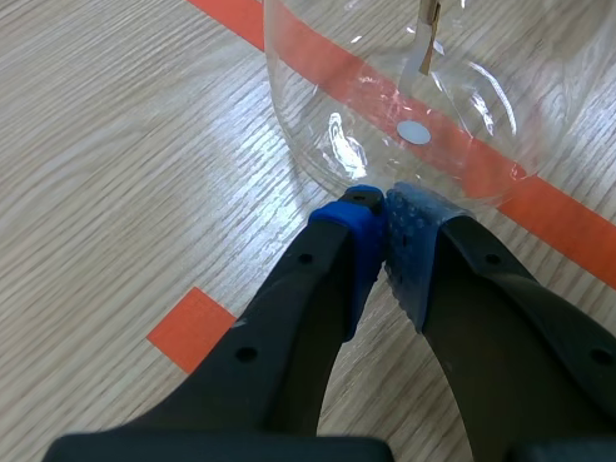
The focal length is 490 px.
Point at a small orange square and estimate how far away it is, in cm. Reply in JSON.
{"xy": [187, 333], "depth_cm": 14.2}
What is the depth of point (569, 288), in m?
0.145
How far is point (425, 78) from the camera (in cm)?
18.7
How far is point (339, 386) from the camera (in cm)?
13.3
